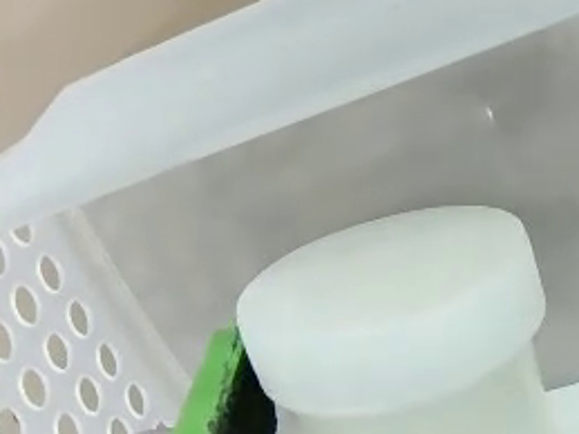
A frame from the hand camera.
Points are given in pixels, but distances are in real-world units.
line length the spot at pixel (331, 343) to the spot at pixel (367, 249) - 2 centimeters.
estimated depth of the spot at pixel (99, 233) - 18 centimeters.
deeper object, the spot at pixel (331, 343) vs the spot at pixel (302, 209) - The spot at pixel (302, 209).
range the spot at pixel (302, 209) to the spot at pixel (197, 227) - 2 centimeters.
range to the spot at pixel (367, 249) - 14 centimeters.
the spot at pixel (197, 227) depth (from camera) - 17 centimeters.
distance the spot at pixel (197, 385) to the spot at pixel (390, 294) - 3 centimeters.
